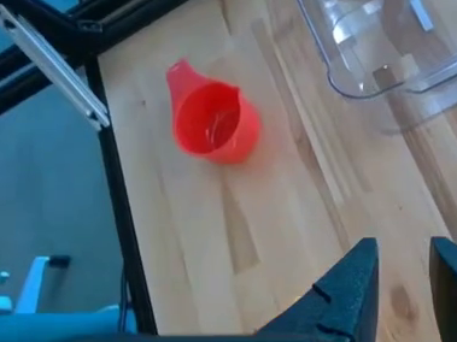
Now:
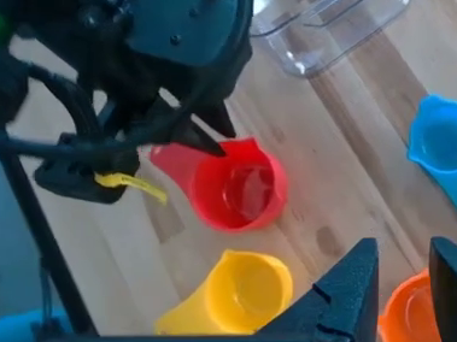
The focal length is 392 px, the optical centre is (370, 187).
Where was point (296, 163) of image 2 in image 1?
[378, 215]
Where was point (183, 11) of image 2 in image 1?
moved
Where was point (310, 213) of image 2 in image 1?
[386, 269]
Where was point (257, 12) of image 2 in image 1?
[360, 61]
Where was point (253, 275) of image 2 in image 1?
hidden
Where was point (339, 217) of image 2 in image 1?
[416, 278]
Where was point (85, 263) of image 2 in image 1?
[161, 279]
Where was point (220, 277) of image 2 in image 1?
hidden
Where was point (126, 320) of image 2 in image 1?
hidden
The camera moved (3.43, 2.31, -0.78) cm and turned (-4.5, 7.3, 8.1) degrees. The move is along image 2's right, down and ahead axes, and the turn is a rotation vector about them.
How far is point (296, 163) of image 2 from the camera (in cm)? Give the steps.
Match in image 1: (378, 215)
Lens distortion: small
Without the rotation = (378, 215) rotated by (4.5, -7.3, -8.1) degrees = (330, 186)
Parallax in x = 330 − 296 = 34 px
Pixels from centre = 330 − 370 = -40 px
Depth = (focal length × move right − pixels from centre × move ahead) / parallax = (392 × 3.43 − (-40) × (-0.78)) / 34 = (1344.56 − 31.2) / 34 = 1313.36 / 34 = 38.6 cm
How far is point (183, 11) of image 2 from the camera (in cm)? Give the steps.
Match in image 1: it moved, so can't triangulate
Depth by eye ≈ 20.8 cm
